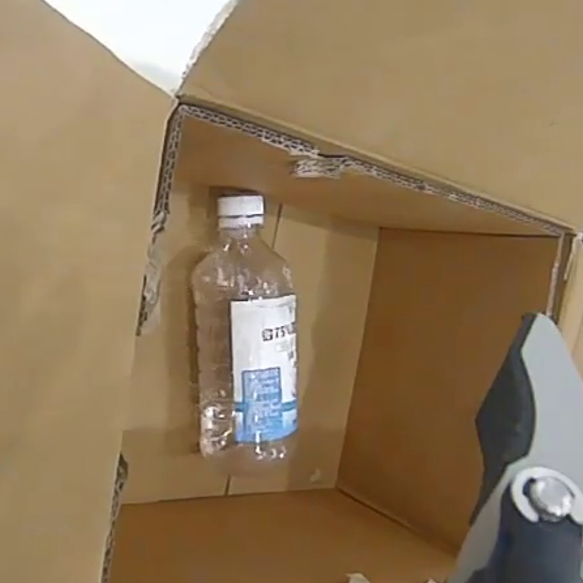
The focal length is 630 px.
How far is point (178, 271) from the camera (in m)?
0.419
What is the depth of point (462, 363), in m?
0.444
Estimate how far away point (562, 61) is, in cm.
25.9
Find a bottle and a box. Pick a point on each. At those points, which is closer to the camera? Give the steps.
Bottle: at (241, 286), depth: about 40.4 cm
Box: at (450, 71), depth: about 25.0 cm
Compare the depths: 25.0 < 40.4
Closer: box
